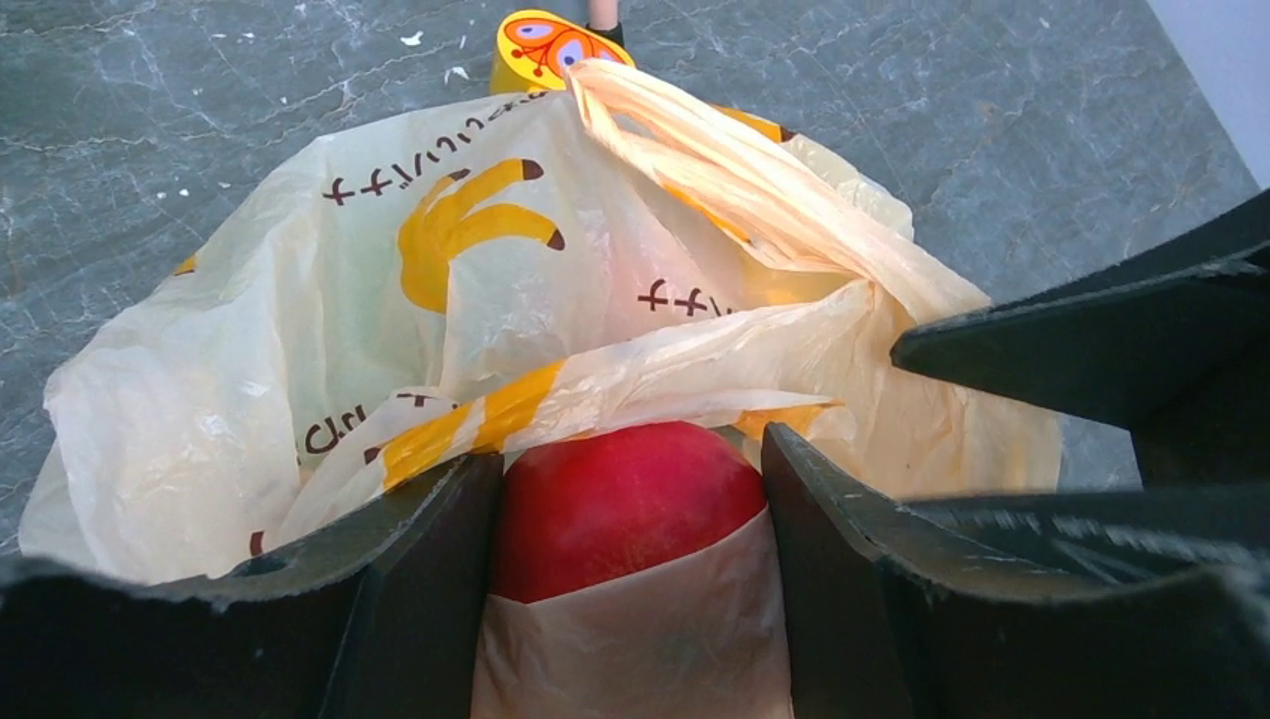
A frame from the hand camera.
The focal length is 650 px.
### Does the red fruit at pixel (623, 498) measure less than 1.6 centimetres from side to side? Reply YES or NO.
NO

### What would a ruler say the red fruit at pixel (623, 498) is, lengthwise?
roughly 5.3 centimetres

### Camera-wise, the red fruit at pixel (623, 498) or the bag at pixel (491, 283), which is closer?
the red fruit

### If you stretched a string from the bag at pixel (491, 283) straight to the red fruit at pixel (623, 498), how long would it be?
roughly 7.5 centimetres

